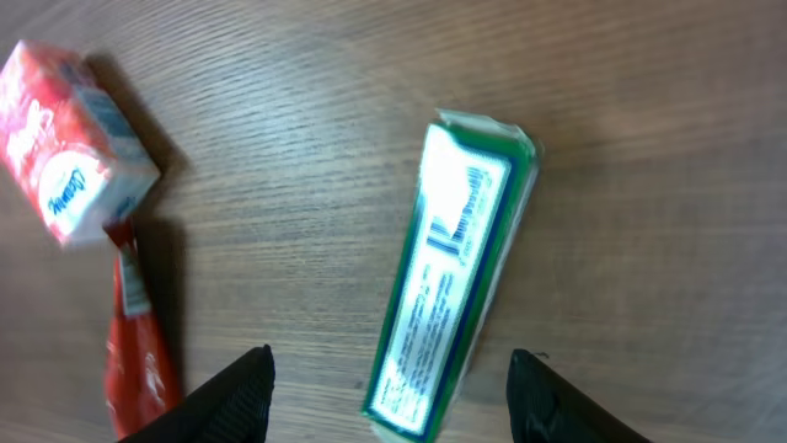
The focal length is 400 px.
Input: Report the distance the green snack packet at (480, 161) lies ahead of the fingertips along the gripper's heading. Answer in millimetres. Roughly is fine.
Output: 21 millimetres
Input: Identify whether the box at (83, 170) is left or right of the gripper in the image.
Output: left
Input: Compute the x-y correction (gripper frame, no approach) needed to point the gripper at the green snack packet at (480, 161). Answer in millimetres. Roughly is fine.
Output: right by 22 millimetres, then up by 44 millimetres
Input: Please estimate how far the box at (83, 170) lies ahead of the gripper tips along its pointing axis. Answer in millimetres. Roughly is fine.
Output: 84 millimetres
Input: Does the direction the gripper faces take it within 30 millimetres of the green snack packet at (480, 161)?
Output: no
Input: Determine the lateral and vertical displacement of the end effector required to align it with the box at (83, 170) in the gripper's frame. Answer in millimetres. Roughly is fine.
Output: left by 127 millimetres, then up by 22 millimetres
